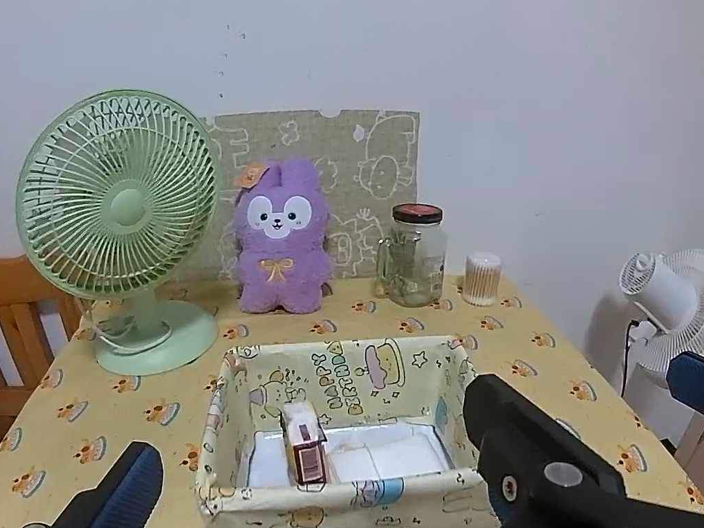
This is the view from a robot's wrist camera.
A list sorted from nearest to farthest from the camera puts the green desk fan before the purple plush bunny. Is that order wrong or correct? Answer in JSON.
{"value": "correct"}
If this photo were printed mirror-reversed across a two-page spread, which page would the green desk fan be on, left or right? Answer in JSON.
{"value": "right"}
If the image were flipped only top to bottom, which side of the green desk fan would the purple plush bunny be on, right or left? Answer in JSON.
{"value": "right"}
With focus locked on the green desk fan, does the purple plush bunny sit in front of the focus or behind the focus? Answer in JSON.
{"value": "behind the focus"}
